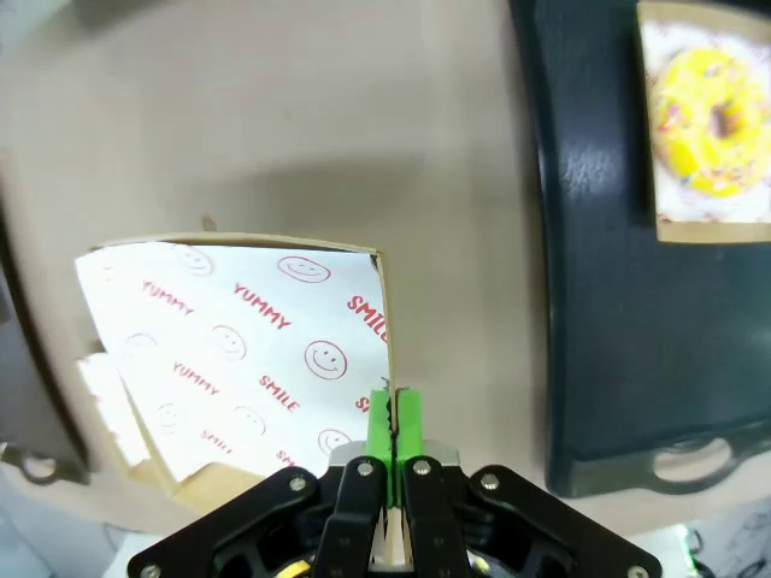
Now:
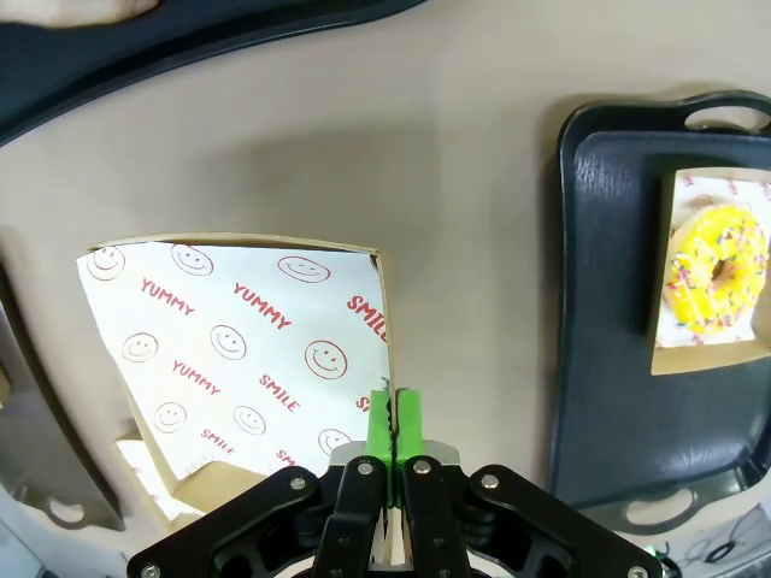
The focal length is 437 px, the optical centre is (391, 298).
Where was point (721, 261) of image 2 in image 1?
[716, 109]
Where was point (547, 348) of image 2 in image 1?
[533, 225]
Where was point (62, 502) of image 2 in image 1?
[36, 458]
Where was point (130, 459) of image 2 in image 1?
[89, 382]
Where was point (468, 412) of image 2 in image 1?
[447, 310]
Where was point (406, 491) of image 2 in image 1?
on the gripper
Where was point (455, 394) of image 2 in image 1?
[430, 284]
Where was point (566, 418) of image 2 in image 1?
[567, 320]
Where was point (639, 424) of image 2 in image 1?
[657, 336]
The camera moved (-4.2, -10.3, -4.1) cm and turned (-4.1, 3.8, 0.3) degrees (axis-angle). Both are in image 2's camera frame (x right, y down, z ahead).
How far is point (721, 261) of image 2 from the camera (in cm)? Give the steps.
Match in image 1: (716, 109)
Lens distortion: too large to triangulate
Estimated depth ≈ 23.7 cm
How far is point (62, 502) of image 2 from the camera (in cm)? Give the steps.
Match in image 1: (36, 458)
Lens distortion: too large to triangulate
Estimated depth ≈ 45.9 cm
